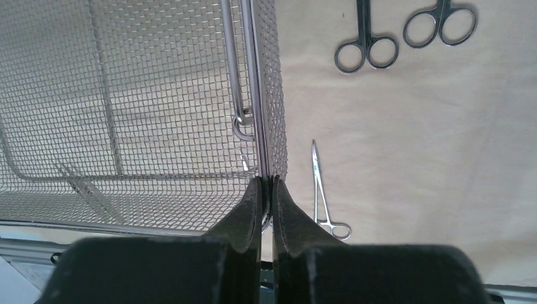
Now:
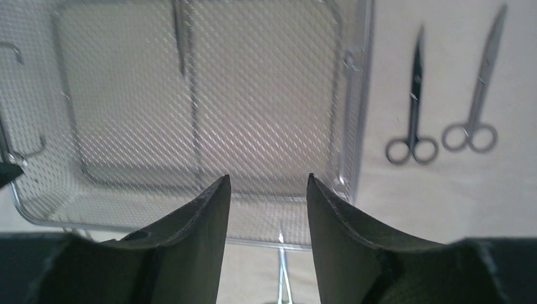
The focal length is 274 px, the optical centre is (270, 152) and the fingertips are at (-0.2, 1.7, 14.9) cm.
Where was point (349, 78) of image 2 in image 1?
out of view
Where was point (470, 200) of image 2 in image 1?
[443, 104]
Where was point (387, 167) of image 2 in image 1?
[339, 78]
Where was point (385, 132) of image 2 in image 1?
[330, 34]
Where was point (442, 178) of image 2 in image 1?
[408, 84]
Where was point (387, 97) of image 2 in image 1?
out of view
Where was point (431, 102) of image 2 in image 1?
out of view
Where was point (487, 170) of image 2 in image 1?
[467, 66]
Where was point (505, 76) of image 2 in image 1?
out of view
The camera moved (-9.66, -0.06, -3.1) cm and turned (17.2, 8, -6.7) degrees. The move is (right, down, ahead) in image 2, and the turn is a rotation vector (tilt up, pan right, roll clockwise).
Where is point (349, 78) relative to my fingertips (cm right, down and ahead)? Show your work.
Same point in image 1: out of view, so can't triangulate
Depth ≈ 27.6 cm
Right of the camera = (x - centre x) · depth / focal length = (349 - 270) · 27.6 / 274 = 8.0 cm
Down from the camera = (y - centre y) · depth / focal length = (78 - 152) · 27.6 / 274 = -7.5 cm
Offset = (right, down, depth) - fingertips = (8.0, -7.5, 27.6) - (-0.2, 1.7, 14.9) = (8.2, -9.2, 12.7) cm
If I closed now, would that point be between the fingertips? no
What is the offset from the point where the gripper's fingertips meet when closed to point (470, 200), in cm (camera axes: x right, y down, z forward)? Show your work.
Same point in image 1: (443, 104)
Lens distortion: small
Without the rotation = (443, 104) rotated by (-17.2, -8, 6.7) degrees = (393, 204)
Shift in x = 393 - 470 = -77 px
Pixels from centre = 393 - 270 = 123 px
Depth = (focal length · move right - pixels from centre · move ahead) / shift = (274 · (-9.66) - 123 · (-3.1)) / (-77) = (-2646.84 - (-381.3)) / (-77) = -2265.54 / (-77) = 29.4 cm
Right of the camera ≈ 21.7 cm
Down from the camera ≈ 5.3 cm
Offset = (right, down, depth) - fingertips = (21.7, 5.3, 29.4) - (-0.2, 1.7, 14.9) = (21.9, 3.6, 14.5) cm
If I closed now, would that point be between the fingertips? no
